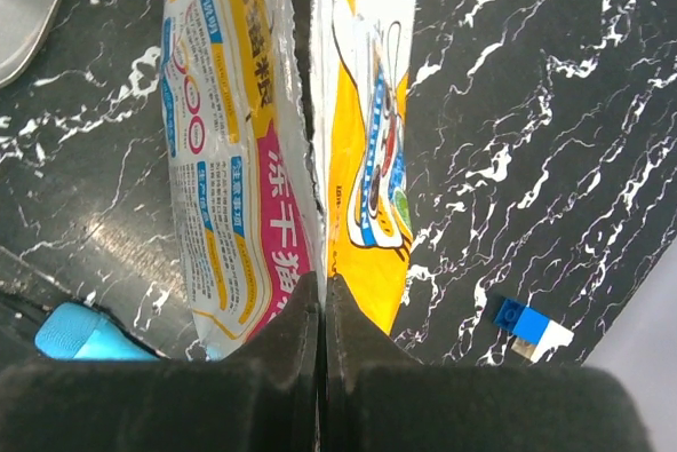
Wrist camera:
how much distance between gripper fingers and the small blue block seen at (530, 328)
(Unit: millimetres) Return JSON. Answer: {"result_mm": 394}
